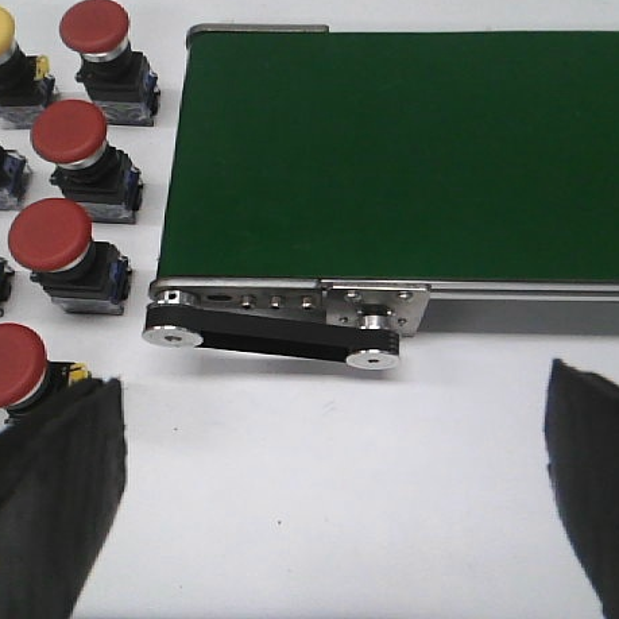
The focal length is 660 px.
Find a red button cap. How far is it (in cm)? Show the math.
Position in the image: (95, 26)
Endpoints: (60, 26), (128, 26)
Size in pixels = 128 − 60 = 68 px
True size ≈ 3.7 cm
Distance from the camera = focal length × true size ÷ size in pixels = 660 × 3.7 ÷ 68 = 35.9 cm
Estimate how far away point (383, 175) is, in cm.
33.0
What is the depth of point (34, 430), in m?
0.083
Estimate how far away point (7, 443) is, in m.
0.080
